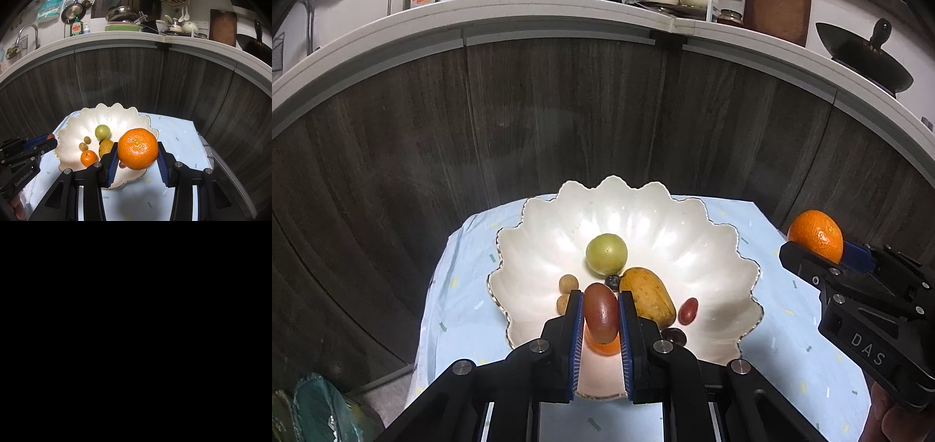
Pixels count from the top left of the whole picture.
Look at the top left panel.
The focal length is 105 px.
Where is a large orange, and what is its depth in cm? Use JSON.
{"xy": [137, 148], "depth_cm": 9.1}
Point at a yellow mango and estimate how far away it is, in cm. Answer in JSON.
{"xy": [105, 148], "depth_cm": 24.8}
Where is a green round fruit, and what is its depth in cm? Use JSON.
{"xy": [102, 132], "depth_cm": 28.4}
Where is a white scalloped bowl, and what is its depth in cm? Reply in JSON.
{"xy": [129, 115], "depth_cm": 34.6}
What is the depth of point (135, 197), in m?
0.190
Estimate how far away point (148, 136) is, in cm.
9.9
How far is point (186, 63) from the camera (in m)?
0.376
